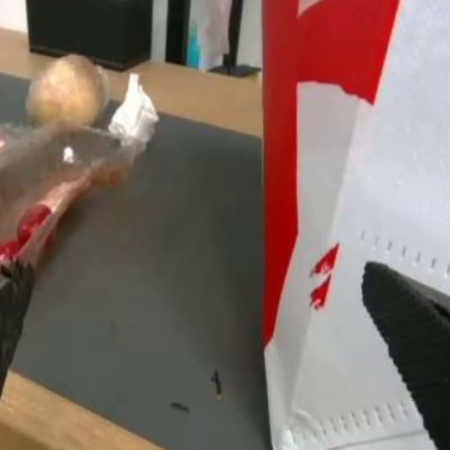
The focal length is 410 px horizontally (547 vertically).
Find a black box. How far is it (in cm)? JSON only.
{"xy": [100, 20], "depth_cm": 68.8}
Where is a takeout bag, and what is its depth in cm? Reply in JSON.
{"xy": [418, 91], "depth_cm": 13.9}
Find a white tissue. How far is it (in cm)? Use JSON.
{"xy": [133, 121], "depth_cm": 44.7}
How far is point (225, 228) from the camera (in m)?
0.368
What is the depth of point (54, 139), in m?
0.401
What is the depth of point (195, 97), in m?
0.639
